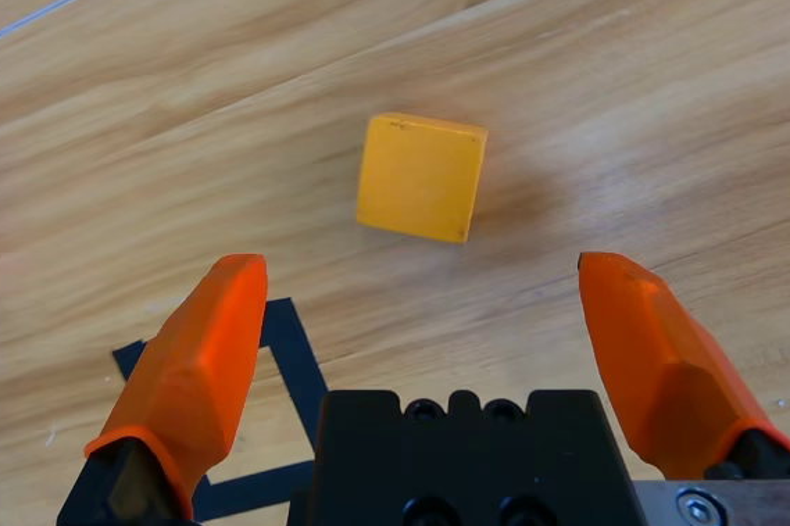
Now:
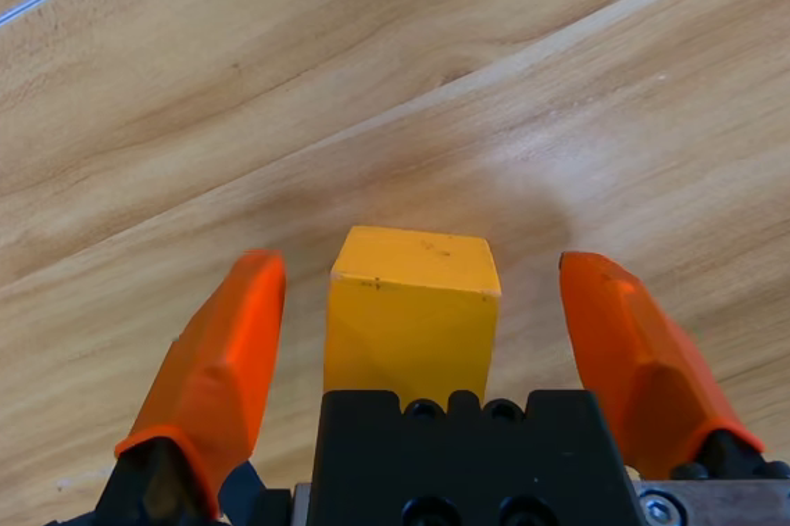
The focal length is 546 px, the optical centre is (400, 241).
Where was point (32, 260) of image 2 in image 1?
[158, 125]
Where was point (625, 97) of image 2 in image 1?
[597, 26]
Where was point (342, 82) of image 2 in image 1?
[393, 4]
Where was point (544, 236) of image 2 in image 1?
[532, 130]
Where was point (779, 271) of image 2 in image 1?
[715, 172]
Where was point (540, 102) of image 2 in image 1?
[534, 26]
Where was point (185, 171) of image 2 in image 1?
[275, 63]
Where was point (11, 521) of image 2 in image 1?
[109, 337]
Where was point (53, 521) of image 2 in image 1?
[139, 340]
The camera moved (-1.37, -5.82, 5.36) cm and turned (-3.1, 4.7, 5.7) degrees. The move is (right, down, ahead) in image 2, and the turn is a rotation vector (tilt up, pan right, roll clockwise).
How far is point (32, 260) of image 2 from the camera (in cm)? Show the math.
Same point in image 1: (158, 125)
Lens distortion: small
Corrected for the turn = (158, 125) rotated by (3.1, -4.7, -5.7) degrees = (86, 117)
Parallax in y = 117 - 260 = -143 px
Pixels from centre = 117 - 241 = -124 px
Depth = (focal length × move down - pixels from centre × move ahead) / parallax = (546 × (-5.82) - (-124) × 5.36) / (-143) = (-3177.72 - (-664.64)) / (-143) = -2513.08 / (-143) = 17.6 cm
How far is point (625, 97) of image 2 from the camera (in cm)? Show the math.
Same point in image 1: (597, 26)
Lens distortion: small
Corrected for the turn = (597, 26) rotated by (3.1, -4.7, -5.7) degrees = (528, -20)
Parallax in y = -20 - 97 = -117 px
Pixels from centre = -20 - 241 = -261 px
Depth = (focal length × move down - pixels from centre × move ahead) / parallax = (546 × (-5.82) - (-261) × 5.36) / (-117) = (-3177.72 - (-1398.96)) / (-117) = -1778.76 / (-117) = 15.2 cm
